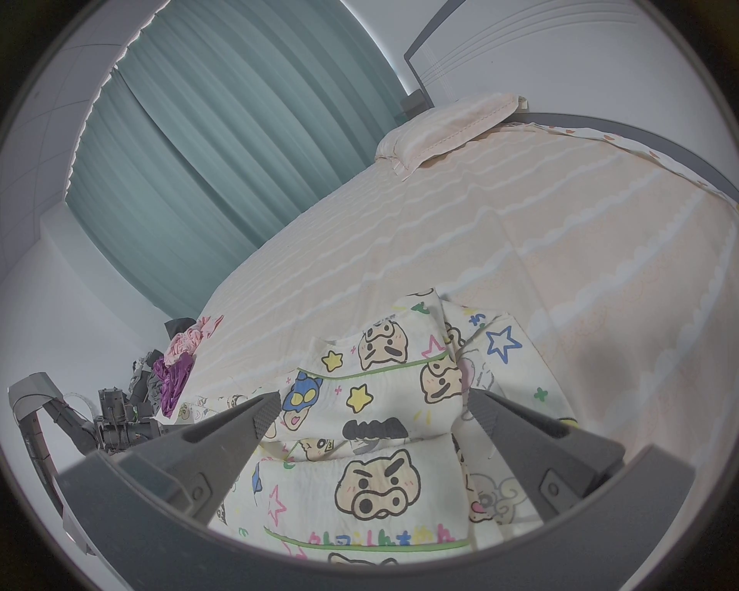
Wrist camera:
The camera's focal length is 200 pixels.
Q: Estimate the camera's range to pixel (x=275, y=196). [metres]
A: It's roughly 1.297 metres from the lens.
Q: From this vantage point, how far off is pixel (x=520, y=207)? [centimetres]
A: Around 19.2 centimetres.
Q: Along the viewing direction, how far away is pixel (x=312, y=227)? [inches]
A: It's 26.4 inches away.
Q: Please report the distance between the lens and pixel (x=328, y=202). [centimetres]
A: Around 85.9 centimetres.
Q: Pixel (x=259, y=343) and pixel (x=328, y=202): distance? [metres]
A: My estimate is 0.738 metres.
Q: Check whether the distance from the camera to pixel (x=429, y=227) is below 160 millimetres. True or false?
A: false
